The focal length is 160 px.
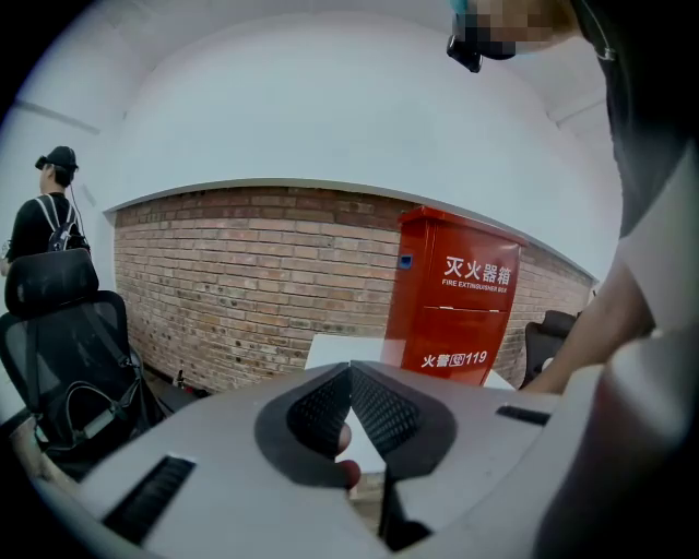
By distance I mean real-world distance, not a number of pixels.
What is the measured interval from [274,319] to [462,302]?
0.80m

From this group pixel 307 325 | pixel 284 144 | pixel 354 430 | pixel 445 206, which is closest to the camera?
pixel 354 430

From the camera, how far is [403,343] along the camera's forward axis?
0.39 meters

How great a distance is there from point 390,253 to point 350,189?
1.127 feet

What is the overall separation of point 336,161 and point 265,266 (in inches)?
22.27

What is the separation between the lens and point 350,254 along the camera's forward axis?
757 mm

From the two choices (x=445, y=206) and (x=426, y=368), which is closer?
(x=426, y=368)

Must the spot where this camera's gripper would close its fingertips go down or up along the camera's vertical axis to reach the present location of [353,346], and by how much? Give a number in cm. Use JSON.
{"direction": "down", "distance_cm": 25.1}

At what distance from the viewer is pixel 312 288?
773 mm

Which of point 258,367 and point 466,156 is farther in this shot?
point 258,367

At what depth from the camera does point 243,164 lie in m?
0.54

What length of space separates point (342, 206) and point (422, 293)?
556 millimetres

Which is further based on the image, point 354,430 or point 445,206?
point 445,206

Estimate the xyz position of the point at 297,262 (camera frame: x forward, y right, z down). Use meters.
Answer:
(0.751, -0.236, -0.083)

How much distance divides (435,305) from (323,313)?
0.55 metres

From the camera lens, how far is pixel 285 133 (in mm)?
527

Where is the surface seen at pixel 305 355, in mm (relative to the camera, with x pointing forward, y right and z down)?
(826, -229, 404)

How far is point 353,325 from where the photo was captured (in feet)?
2.66

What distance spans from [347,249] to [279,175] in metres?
0.43

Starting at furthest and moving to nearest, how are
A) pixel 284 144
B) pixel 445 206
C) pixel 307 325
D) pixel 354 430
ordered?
pixel 307 325, pixel 445 206, pixel 284 144, pixel 354 430

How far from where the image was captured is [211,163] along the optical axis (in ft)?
1.72

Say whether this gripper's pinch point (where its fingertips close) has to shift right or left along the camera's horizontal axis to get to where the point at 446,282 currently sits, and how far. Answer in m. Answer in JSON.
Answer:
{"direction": "right", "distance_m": 0.217}

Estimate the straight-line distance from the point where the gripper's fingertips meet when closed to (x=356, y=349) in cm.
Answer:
64.2

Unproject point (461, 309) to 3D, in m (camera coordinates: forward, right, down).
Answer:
(0.358, 0.280, 0.072)

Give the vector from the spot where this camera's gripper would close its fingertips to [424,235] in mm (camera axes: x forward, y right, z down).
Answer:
(230, 161, -154)

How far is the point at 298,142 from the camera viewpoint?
53.8 centimetres

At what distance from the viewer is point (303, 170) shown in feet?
1.84
